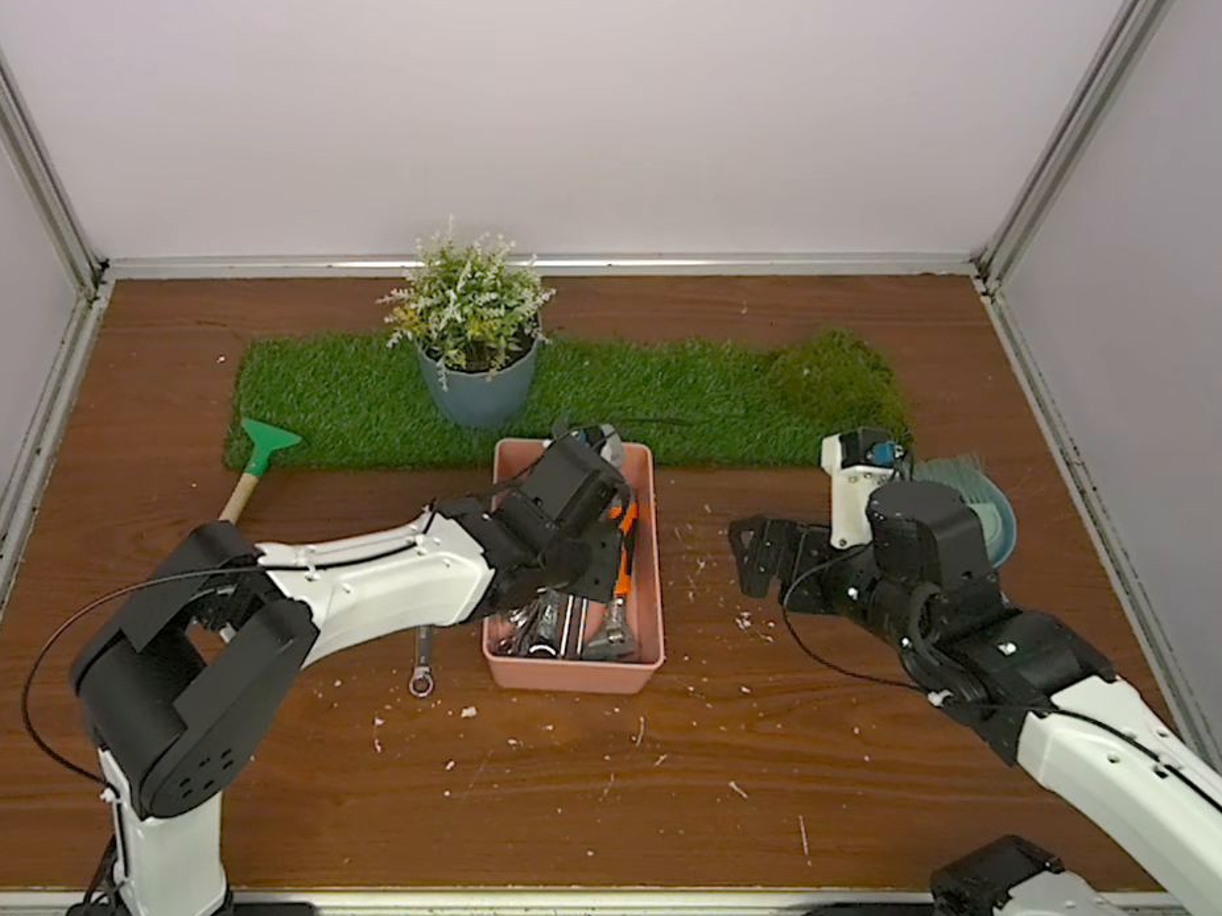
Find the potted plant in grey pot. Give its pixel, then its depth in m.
(471, 305), 0.947 m
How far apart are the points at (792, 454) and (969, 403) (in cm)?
24.1
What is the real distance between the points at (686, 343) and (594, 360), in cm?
11.0
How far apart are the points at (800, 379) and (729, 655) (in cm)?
31.3
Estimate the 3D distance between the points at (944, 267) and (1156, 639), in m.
0.504
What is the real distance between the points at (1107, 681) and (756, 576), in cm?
24.3
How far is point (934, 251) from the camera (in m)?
1.275
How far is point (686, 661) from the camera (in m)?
0.904
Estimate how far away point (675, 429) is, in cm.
105.2
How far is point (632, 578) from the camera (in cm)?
94.3
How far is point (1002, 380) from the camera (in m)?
1.124
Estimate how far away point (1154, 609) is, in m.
0.986
